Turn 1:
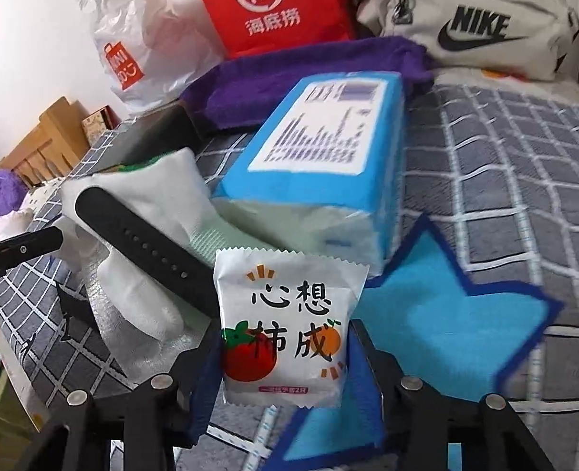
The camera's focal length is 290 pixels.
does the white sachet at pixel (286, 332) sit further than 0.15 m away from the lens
nope
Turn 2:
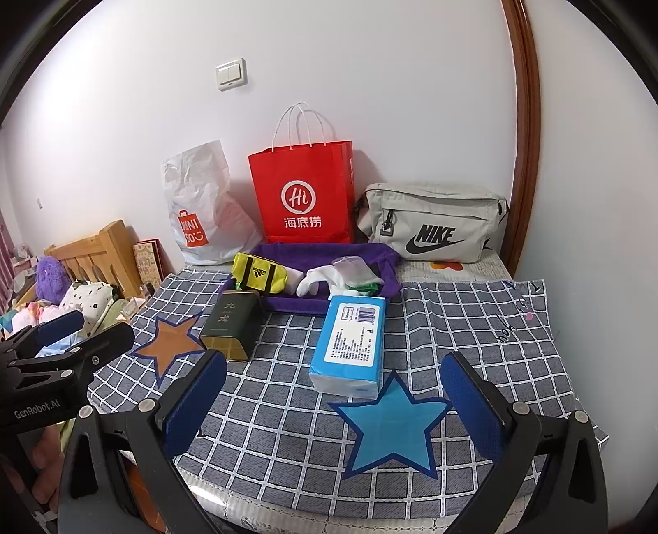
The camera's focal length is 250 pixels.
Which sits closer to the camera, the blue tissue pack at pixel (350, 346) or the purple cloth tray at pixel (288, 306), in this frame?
the blue tissue pack
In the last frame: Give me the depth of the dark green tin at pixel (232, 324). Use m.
approx. 0.376 m
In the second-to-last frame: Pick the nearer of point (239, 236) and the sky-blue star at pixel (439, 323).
the sky-blue star at pixel (439, 323)
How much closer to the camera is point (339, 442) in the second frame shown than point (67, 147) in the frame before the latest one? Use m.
0.516 m
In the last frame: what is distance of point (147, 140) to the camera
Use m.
approx. 0.605 m
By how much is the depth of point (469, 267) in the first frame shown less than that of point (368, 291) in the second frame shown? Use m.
0.327 m
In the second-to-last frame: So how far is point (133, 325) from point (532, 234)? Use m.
approx. 0.232 m
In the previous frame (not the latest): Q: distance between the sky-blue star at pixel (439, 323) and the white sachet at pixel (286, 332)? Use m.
approx. 0.079 m
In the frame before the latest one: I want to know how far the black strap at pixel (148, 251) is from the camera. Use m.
approx. 0.132 m
